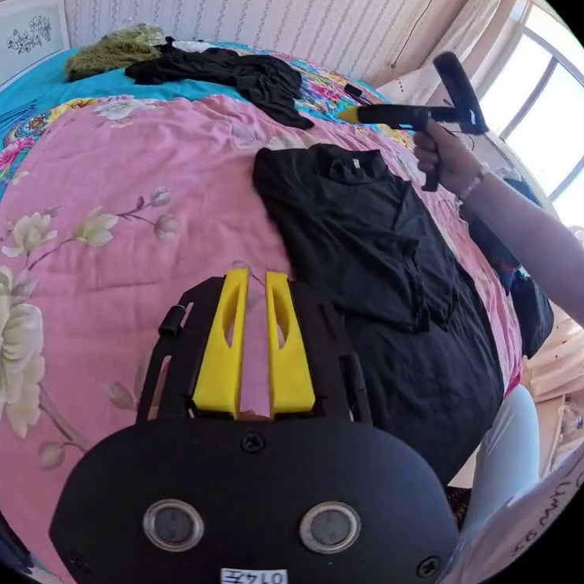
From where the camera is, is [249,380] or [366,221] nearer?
[249,380]

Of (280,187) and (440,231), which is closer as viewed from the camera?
(280,187)

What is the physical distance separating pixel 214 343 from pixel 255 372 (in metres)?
0.109

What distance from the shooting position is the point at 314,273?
0.242 meters

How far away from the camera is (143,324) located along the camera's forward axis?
15.8cm

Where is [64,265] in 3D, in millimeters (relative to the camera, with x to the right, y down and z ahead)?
(-220, -20, 139)

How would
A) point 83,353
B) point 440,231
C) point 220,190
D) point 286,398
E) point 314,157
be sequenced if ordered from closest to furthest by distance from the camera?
1. point 286,398
2. point 83,353
3. point 220,190
4. point 314,157
5. point 440,231

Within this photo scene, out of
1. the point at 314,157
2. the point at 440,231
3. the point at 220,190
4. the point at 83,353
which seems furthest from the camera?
the point at 440,231

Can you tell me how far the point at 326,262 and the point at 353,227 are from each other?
0.316 ft

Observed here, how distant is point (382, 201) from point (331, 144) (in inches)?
5.83

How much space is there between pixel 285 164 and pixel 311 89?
2.258ft

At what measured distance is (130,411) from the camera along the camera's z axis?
0.127 meters

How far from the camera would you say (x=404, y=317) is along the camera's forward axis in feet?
0.918

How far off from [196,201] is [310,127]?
0.347 m

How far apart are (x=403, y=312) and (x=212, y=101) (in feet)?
1.696

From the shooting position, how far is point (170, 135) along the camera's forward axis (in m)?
0.238

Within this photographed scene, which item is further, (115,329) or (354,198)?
(354,198)

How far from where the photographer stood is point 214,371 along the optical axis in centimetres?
7.0

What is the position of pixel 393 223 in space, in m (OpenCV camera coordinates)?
(0.190, -0.121, 0.376)

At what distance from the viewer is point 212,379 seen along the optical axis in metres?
0.067

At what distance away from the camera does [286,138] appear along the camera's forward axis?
342 millimetres

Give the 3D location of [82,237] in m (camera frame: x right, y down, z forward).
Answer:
(-0.212, -0.051, 0.154)

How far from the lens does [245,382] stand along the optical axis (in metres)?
0.170
